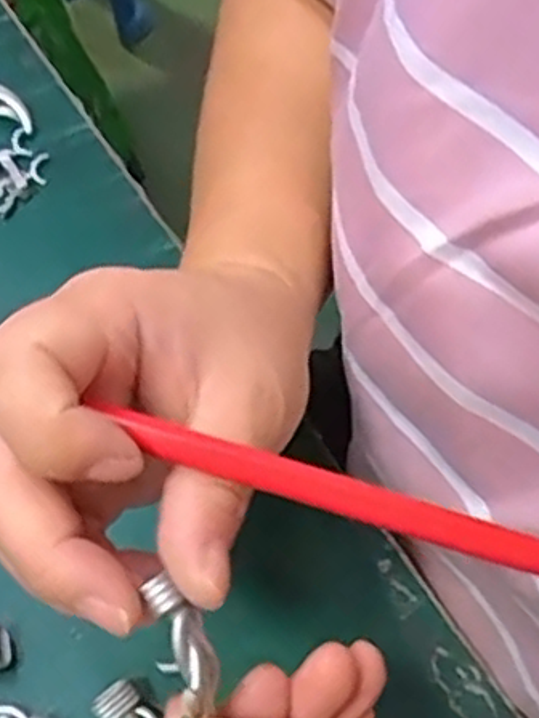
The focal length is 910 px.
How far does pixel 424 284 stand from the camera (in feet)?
0.774

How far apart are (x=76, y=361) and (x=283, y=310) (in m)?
0.079

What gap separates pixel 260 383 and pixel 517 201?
0.074 meters

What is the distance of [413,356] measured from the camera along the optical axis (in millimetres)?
251

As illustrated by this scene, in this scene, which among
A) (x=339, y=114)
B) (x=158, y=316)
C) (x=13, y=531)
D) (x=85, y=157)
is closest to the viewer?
(x=13, y=531)

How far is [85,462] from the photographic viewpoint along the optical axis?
0.195 m

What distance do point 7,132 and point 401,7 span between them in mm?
266

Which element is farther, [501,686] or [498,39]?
[501,686]

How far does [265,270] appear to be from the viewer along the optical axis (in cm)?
27.4

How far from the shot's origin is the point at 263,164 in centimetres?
31.4

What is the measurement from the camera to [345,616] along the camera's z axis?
30.9cm

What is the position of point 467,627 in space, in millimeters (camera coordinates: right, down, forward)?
(68, 92, 306)

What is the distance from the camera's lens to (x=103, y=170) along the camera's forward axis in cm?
43.1

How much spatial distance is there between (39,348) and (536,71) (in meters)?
0.122

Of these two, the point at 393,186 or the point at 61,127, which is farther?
the point at 61,127

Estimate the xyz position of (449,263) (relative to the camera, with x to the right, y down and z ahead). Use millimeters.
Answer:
(44, -23, 231)

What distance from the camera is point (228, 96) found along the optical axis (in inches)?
13.66

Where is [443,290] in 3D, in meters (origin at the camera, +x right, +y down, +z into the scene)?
(0.043, -0.017, 0.234)

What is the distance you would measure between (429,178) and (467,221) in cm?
1.5

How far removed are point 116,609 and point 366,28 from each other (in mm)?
167

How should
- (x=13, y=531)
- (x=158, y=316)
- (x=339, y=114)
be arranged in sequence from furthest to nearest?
(x=339, y=114), (x=158, y=316), (x=13, y=531)

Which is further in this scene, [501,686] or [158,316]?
[501,686]

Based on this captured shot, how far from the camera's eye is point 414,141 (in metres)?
0.229
